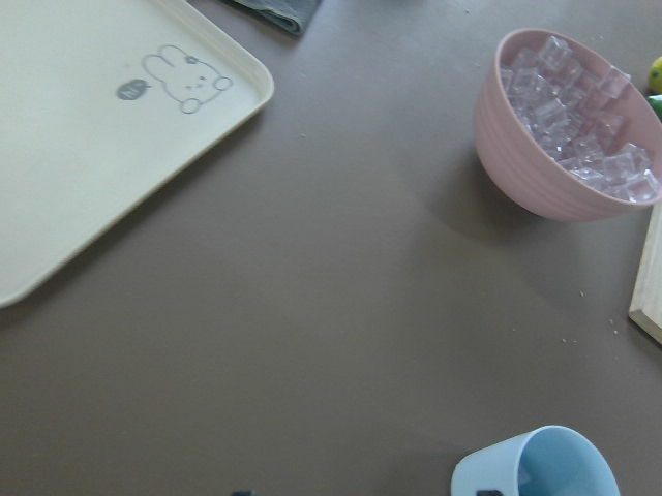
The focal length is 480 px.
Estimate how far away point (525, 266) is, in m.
0.457
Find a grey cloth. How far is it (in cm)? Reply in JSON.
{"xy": [293, 21], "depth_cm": 47.3}
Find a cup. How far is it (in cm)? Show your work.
Position in the image: (550, 460)
Edges: (460, 460), (605, 460)
Size in the image = 605 - 460 = 145 px
Actual size ~ 9.0 cm
Distance = focal length * actual size / size in the image = 480 * 9.0 / 145 = 29.8 cm
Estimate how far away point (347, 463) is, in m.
0.318
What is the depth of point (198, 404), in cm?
30.1
